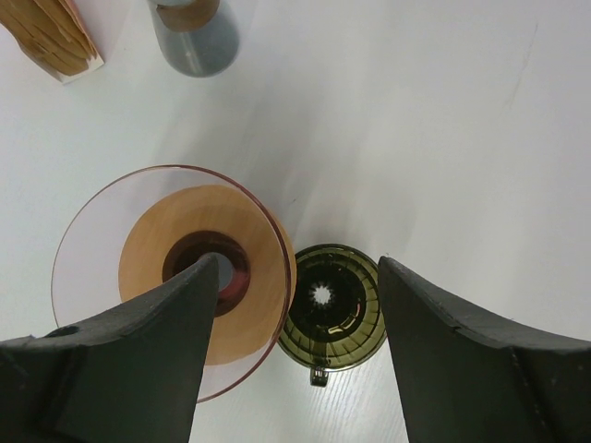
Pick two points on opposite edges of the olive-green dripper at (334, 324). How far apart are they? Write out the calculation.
Actual span ~ 12.1 cm
Opposite edges: (322, 386), (350, 247)
Apparent span = sqrt((350 - 322)**2 + (386 - 247)**2) = 142 px
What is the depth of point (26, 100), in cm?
39.8
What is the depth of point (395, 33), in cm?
41.1
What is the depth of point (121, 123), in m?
0.397
